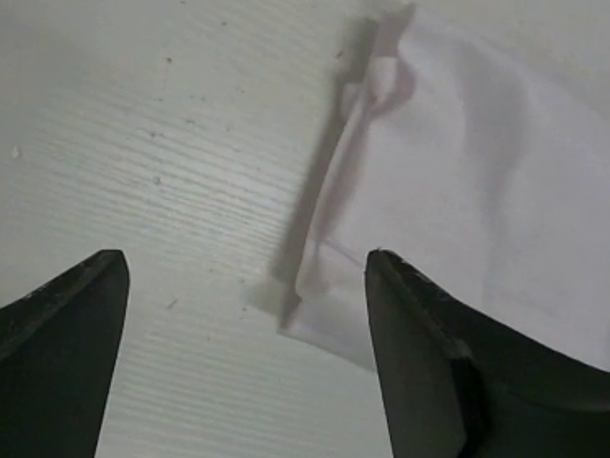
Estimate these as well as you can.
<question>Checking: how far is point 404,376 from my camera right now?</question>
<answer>about 4.4 in</answer>
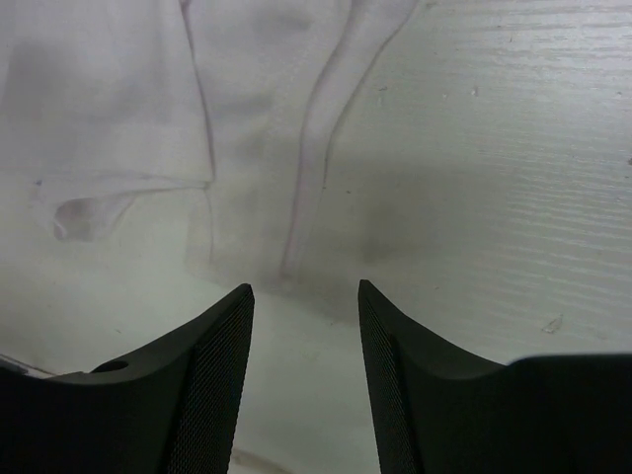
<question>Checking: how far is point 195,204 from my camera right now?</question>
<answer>about 7.3 in</answer>
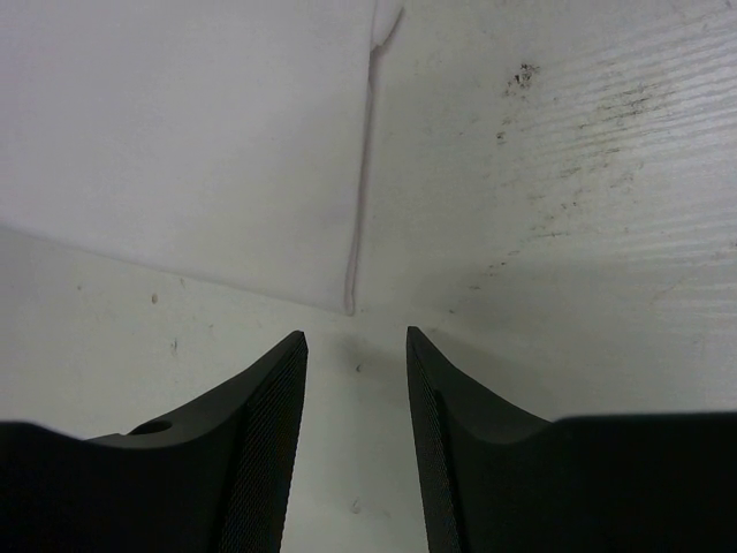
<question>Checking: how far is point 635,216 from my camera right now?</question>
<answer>about 5.0 in</answer>
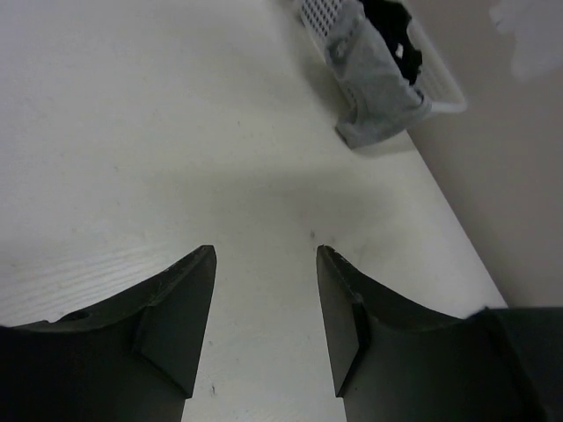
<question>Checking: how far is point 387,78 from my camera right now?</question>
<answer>about 18.7 in</answer>
